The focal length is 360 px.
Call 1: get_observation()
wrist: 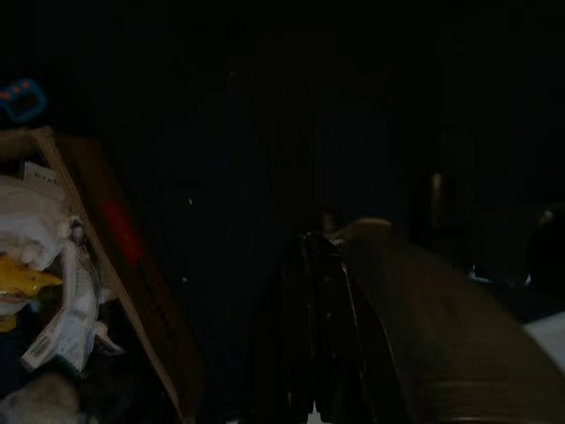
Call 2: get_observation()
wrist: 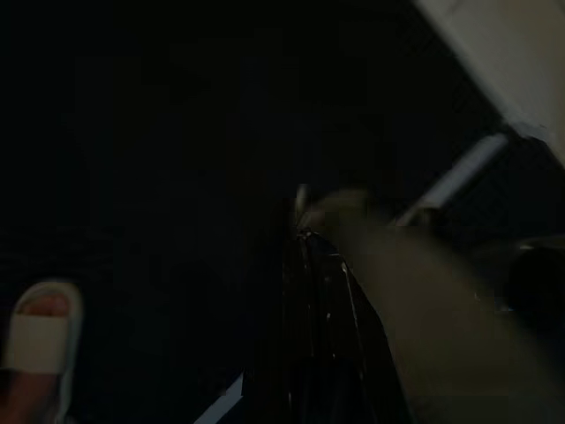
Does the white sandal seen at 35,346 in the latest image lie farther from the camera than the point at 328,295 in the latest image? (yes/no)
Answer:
yes
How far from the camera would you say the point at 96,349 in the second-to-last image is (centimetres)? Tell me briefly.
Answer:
It's roughly 44.5 centimeters from the lens.
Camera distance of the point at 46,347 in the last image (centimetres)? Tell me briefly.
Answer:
48.8 centimeters from the camera.
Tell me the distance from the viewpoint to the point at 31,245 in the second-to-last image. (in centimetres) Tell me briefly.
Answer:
Roughly 39.1 centimeters from the viewpoint.
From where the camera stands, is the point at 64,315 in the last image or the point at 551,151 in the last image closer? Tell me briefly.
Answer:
The point at 64,315 in the last image is the nearer one.
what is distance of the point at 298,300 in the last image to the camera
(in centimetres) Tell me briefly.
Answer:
I'd estimate 7.8 centimeters.
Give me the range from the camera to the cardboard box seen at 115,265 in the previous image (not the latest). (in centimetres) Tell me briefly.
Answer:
39.3 centimeters or so.
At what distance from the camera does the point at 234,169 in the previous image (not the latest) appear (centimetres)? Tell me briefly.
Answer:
It's about 59.9 centimeters away.
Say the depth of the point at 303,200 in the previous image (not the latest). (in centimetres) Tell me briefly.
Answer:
61.7 centimeters from the camera.
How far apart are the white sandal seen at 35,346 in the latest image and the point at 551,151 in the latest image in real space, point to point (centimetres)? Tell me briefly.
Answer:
Around 92.3 centimeters, point to point.
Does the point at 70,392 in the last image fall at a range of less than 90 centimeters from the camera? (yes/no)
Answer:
yes
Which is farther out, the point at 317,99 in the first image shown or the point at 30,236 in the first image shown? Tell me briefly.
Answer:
I think the point at 317,99 in the first image shown.
